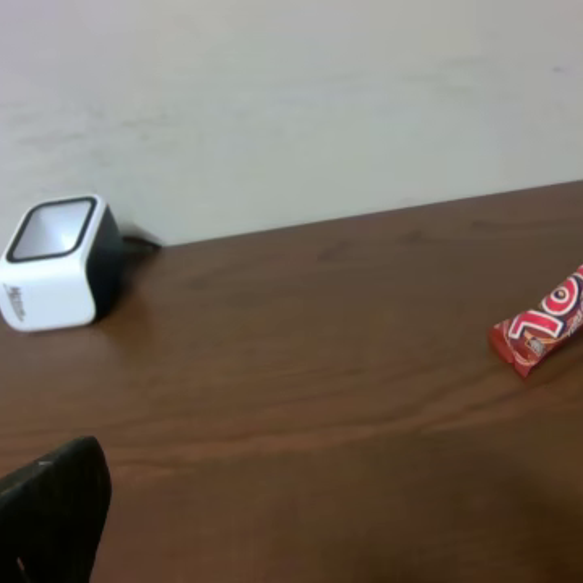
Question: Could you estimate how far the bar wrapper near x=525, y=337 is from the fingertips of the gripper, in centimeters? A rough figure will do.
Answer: 26cm

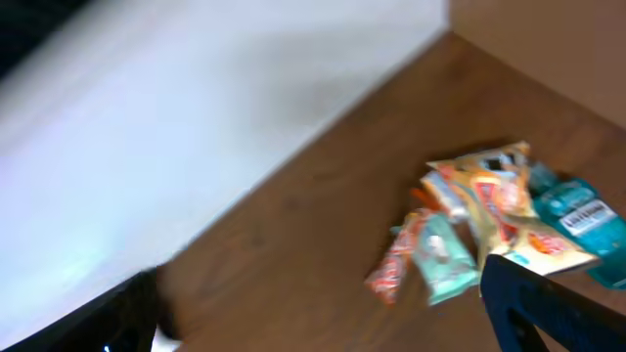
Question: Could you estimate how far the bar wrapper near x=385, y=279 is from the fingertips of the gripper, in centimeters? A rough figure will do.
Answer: 44cm

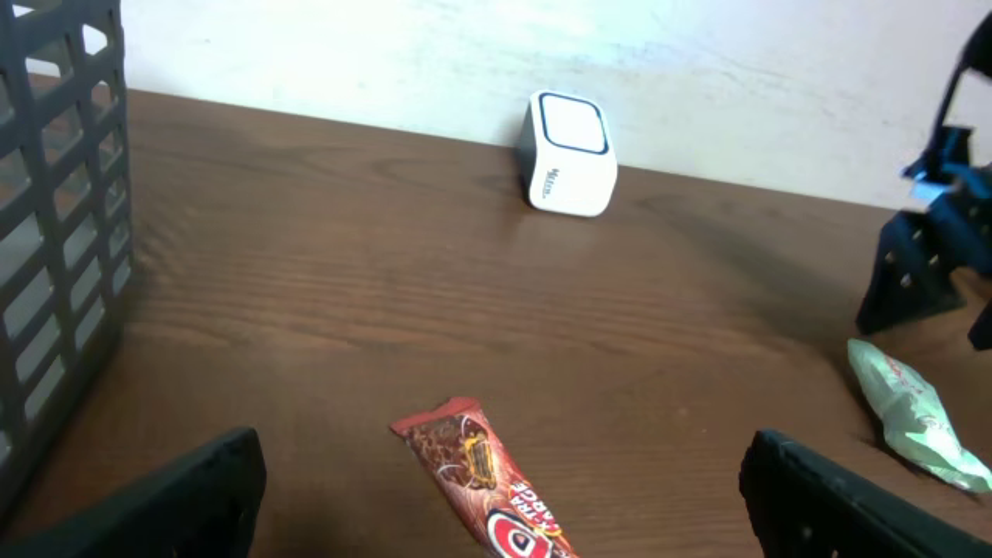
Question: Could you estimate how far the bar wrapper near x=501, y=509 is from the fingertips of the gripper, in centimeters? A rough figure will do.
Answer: 18cm

